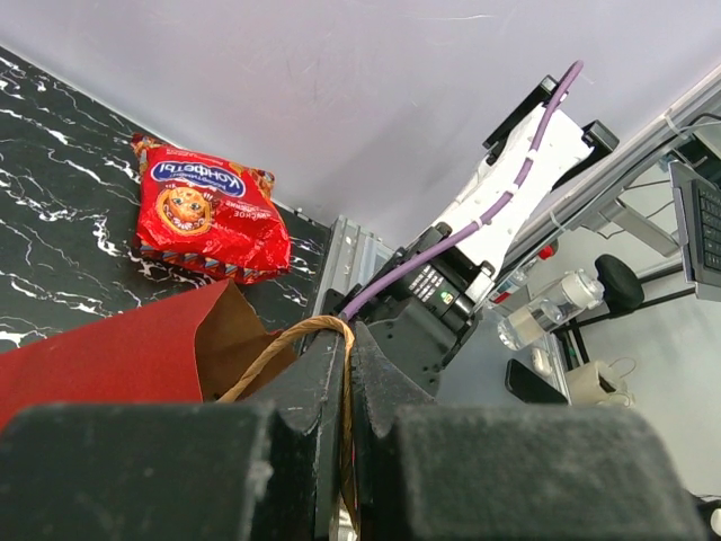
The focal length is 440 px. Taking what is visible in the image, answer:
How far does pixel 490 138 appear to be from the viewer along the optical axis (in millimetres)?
474

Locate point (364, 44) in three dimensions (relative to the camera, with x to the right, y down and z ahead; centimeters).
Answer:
(1.7, -32.1, 61.6)

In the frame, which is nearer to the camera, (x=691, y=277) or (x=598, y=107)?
(x=691, y=277)

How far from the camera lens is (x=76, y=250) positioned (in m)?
0.50

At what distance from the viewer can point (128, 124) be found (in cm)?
67.6

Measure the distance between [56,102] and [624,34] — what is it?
0.79 meters

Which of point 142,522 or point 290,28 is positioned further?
point 290,28

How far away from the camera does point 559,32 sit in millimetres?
584

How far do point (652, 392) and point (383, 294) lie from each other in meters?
2.33

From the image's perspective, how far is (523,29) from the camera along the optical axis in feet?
1.93

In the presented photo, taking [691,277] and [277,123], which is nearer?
[691,277]

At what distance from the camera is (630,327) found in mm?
2318

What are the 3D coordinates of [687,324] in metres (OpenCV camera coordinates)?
(1.615, 0.243, 2.097)

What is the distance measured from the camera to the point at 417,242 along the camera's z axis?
0.34 m

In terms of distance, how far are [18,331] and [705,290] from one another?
0.81 meters

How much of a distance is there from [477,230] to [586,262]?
99.08 inches

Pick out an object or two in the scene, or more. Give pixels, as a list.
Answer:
- cord handle [283, 338]

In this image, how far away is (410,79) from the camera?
2.105 feet
